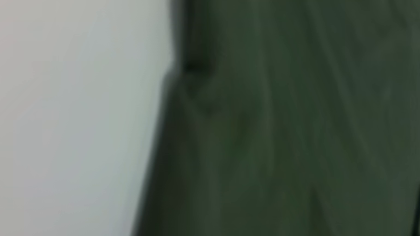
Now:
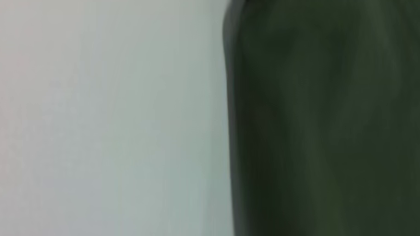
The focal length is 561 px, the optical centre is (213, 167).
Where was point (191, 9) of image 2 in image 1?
[142, 64]
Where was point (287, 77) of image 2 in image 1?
[202, 137]
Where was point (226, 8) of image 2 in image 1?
[166, 72]
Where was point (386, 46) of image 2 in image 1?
[267, 137]
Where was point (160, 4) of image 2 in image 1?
[121, 52]
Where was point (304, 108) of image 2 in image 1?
[209, 164]
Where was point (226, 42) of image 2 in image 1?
[161, 97]
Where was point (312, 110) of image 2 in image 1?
[214, 168]
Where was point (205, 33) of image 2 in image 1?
[148, 85]
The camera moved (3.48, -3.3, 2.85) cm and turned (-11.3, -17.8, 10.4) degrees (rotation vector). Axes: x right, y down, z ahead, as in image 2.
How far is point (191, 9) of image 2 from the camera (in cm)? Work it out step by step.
Same point in image 1: (142, 64)
Lens distortion: small
Without the rotation = (142, 64) rotated by (11.3, 17.8, -10.4) degrees = (289, -58)
Shift in x = 289 − 191 = 98 px
Pixels from centre = 289 − 213 = 76 px
Depth = (focal length × move right − pixels from centre × move ahead) ÷ shift = (561 × 3.48 − 76 × 2.85) ÷ 98 = (1952.28 − 216.6) ÷ 98 = 1735.68 ÷ 98 = 17.7 cm
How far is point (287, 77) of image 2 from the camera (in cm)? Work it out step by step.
Same point in image 1: (202, 137)
Lens distortion: small
Without the rotation = (202, 137) rotated by (11.3, 17.8, -10.4) degrees = (367, 5)
Shift in x = 367 − 287 = 80 px
Pixels from centre = 367 − 213 = 154 px
Depth = (focal length × move right − pixels from centre × move ahead) ÷ shift = (561 × 3.48 − 154 × 2.85) ÷ 80 = (1952.28 − 438.9) ÷ 80 = 1513.38 ÷ 80 = 18.9 cm
